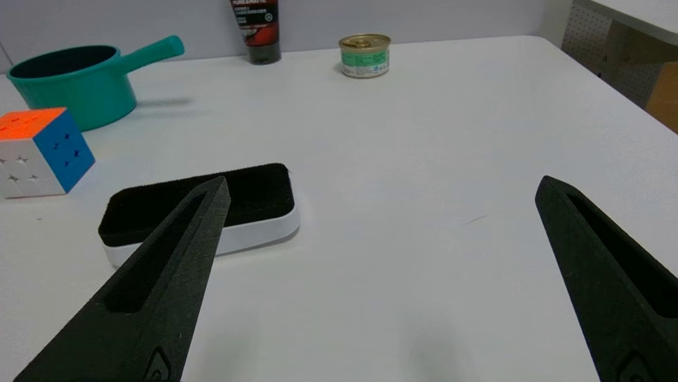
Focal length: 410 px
Let me know the depth of the tube seen at (255, 18). Report lengths in mm. A rough figure will do. Answer in JSON.
Answer:
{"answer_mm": 551}
Give the depth of the spot at (323, 192) relative to the camera. Report lengths in mm. A rough figure will do. Answer in JSON.
Answer:
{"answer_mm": 345}
Estimate how far from the lens the spot at (303, 262) is. Report lengths in mm. A rough figure will do. Answer in JSON.
Answer:
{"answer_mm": 281}
If I'm looking through this camera, how far away is the spot at (460, 366) (mm)? A rough figure will do. Answer in JSON.
Answer:
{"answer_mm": 211}
Estimate the distance between the camera and the spot at (117, 214). Report lengths in mm. A rough figure will do. Answer in JSON.
Answer:
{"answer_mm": 273}
Find the distance between the spot at (424, 239) and the camera. Report lengths in mm. A rough figure will do. Answer in JSON.
Answer:
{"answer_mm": 291}
How far off is the spot at (249, 22) from whoever took this picture (mm)? A rough figure will do. Answer in JSON.
Answer:
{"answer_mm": 555}
